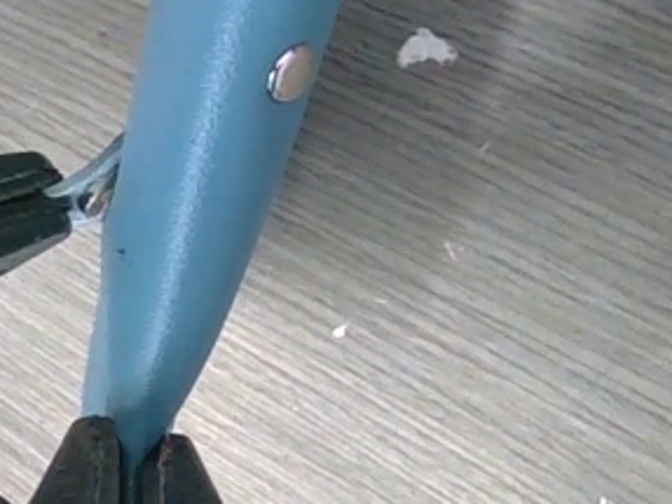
What is the distance between the camera and the surface at (354, 87)?
Answer:
Maybe 19.3 centimeters.
What is the distance between the camera and the surface at (307, 256)?
Answer:
Maybe 21.4 centimeters.
What is the distance between the camera and the surface at (368, 12)?
Answer:
Maybe 18.6 centimeters.
